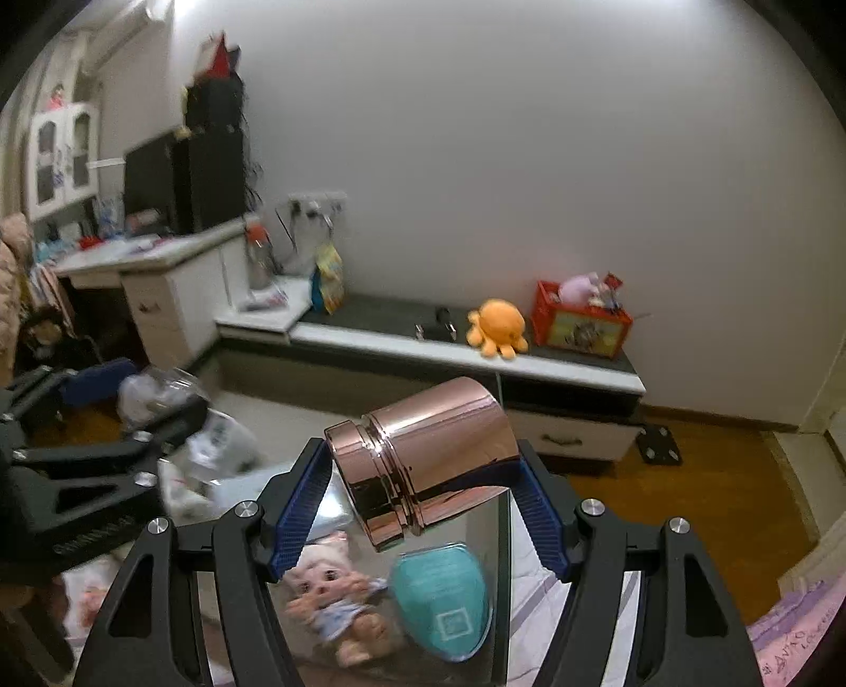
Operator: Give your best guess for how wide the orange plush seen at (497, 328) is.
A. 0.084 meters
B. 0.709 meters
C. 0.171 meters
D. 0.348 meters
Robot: C
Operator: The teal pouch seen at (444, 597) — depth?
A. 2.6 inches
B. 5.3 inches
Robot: B
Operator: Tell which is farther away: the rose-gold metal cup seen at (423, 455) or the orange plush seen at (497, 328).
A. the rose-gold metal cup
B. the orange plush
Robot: B
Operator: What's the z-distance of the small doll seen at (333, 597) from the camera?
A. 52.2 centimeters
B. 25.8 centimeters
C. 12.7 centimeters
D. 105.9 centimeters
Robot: C
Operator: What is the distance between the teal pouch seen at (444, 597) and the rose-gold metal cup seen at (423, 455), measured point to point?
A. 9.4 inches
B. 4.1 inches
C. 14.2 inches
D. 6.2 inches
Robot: B
